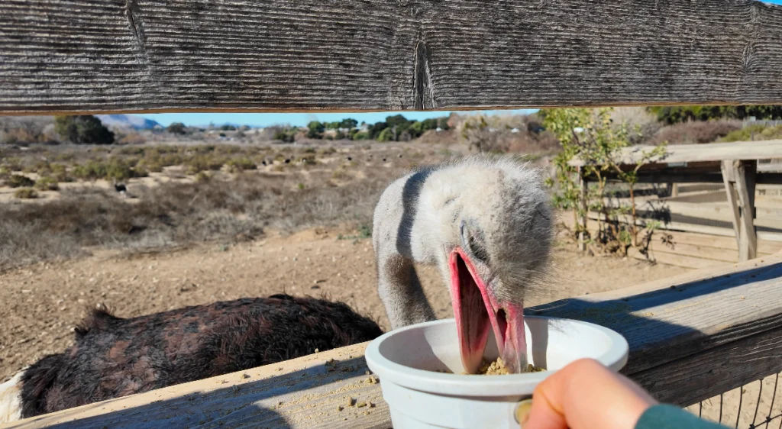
The range from the camera to the dark ostrich at (186,348) is 142 cm.
How much farther the point at (773,340) is than the white plastic bucket at (478,391) from the camera: 42 cm.
The point at (210,0) appears at a camera distance of 70 cm.
The dark ostrich at (186,348) and the white plastic bucket at (478,391) are 91 cm apart.
distance from the point at (210,0) to the point at (773,340) is roughly 80 cm
The distance between the lens and the point at (455,342) is 80 cm.
The camera is separated from the point at (172,75) by 69 cm.
